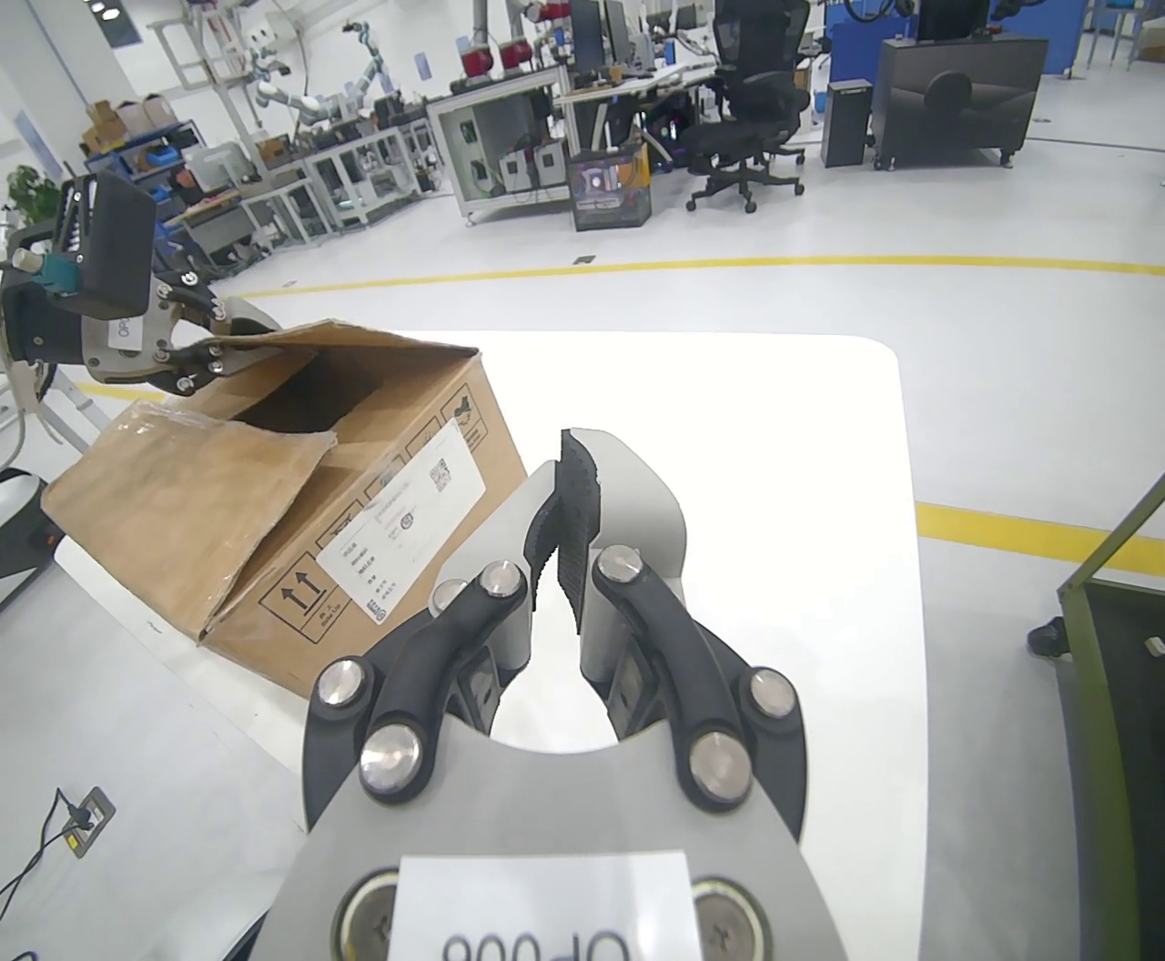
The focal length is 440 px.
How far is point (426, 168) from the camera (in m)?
4.66
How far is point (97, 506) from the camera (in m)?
0.27
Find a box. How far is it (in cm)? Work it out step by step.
Location: (212, 501)
Endpoints: (166, 618), (435, 344)
Size in pixels = √((435 - 166)² + (618 - 344)²) = 384 px
Actual size ≈ 22.1 cm
Distance = focal length × actual size / size in pixels = 440 × 22.1 / 384 = 25.3 cm
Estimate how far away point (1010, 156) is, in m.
2.26
